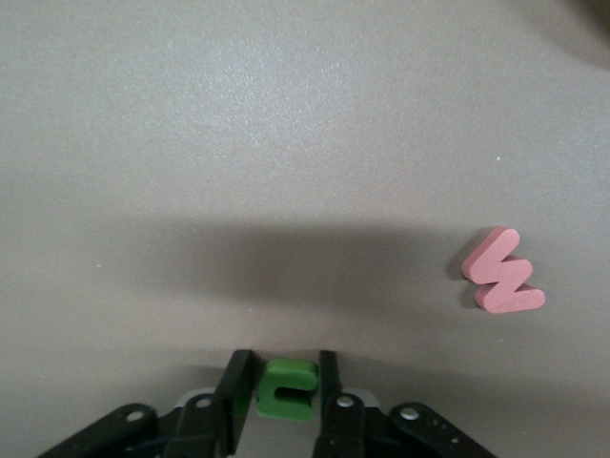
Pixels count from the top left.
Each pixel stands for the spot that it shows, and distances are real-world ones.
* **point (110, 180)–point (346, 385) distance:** 12.9 cm
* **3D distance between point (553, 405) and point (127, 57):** 22.9 cm
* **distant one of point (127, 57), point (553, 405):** point (553, 405)
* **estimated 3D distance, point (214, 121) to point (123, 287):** 7.7 cm
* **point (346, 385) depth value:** 16.0 cm
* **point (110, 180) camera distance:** 14.3 cm
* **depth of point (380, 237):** 15.0 cm
